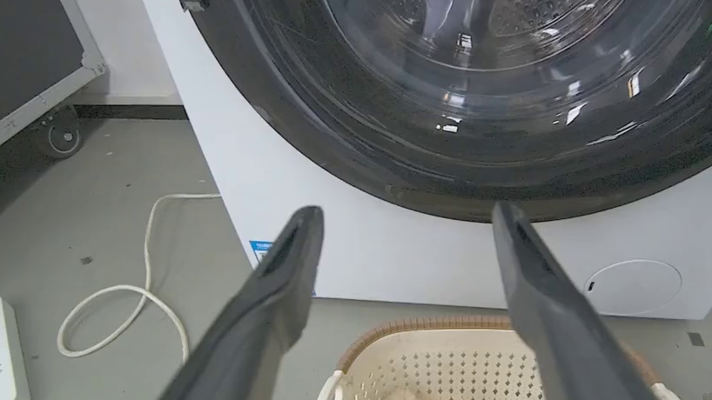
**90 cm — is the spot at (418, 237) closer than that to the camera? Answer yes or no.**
Yes

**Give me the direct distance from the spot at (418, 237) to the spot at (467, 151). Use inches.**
6.3 in

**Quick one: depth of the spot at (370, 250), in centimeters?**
53.5 cm

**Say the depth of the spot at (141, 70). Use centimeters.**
112.6 cm

